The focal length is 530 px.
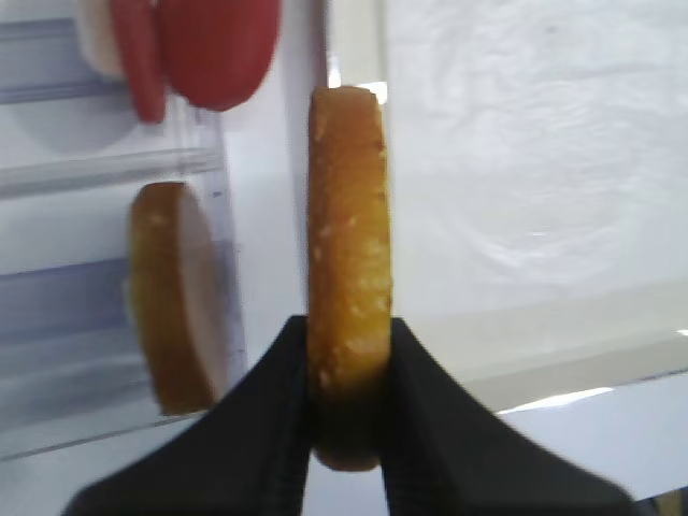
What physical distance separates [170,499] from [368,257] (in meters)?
0.056

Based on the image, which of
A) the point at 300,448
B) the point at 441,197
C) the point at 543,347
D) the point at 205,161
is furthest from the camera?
the point at 543,347

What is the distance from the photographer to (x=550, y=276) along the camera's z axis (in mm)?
310

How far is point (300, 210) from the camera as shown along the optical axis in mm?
281

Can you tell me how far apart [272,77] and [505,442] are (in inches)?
9.23

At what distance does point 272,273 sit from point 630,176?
0.215 metres

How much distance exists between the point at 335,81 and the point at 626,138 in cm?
17.3

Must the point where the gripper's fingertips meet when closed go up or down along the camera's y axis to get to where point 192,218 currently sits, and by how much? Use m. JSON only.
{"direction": "up", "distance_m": 0.034}

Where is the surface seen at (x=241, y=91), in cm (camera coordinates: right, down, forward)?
(-4.2, -5.8, 21.4)

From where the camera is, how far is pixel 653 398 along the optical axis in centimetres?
33.4

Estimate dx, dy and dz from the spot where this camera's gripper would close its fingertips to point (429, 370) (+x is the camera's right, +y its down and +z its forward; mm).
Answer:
(14, -4, -30)

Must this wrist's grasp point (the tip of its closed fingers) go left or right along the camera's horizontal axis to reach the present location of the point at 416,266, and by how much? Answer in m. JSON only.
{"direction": "right", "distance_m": 0.039}

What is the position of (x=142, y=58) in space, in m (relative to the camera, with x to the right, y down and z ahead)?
(-0.079, -0.068, 0.207)

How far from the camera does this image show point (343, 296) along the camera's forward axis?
0.098m

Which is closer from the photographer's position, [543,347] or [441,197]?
[441,197]

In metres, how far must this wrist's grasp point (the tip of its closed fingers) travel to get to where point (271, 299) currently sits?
0.168

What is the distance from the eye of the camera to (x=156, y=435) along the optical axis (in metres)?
0.280

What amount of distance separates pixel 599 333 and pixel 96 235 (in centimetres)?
29.0

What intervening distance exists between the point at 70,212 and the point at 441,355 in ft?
0.692

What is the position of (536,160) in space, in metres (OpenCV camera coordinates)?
(0.108, -0.041, 0.299)

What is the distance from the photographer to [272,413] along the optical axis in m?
0.077

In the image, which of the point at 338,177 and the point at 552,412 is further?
the point at 552,412

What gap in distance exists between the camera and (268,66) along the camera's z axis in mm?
206

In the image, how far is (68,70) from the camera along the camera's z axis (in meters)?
0.253

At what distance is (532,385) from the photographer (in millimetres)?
313

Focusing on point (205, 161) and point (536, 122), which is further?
point (536, 122)

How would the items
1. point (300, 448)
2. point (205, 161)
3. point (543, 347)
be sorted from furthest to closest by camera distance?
point (543, 347)
point (205, 161)
point (300, 448)
